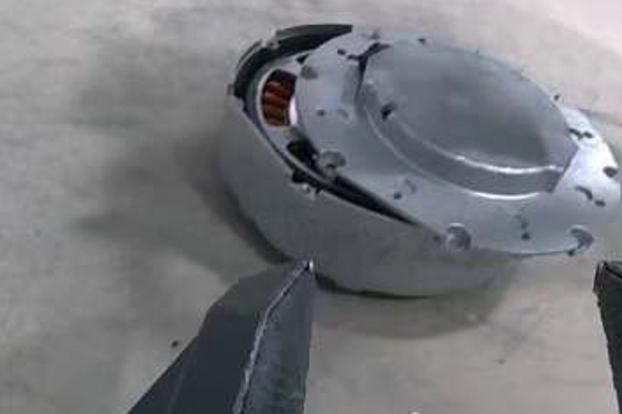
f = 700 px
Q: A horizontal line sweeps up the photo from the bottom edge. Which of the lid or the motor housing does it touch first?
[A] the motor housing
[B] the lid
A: A
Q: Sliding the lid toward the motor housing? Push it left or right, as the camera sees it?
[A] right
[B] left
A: B
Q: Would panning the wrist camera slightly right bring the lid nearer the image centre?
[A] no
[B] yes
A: B
